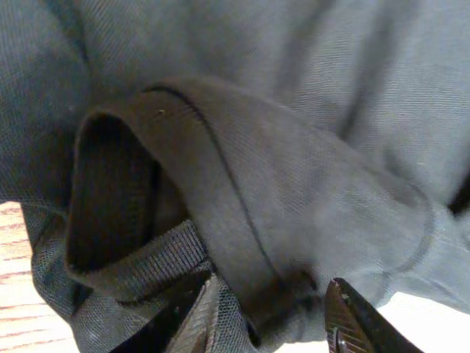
### How much must you move, and which ways, to put your fingers on the fabric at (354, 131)? A rough figure will do. Use a full sentence.
In the tool frame, the fabric is offset from the fingertips by 3 centimetres to the right, 3 centimetres up and 5 centimetres forward.

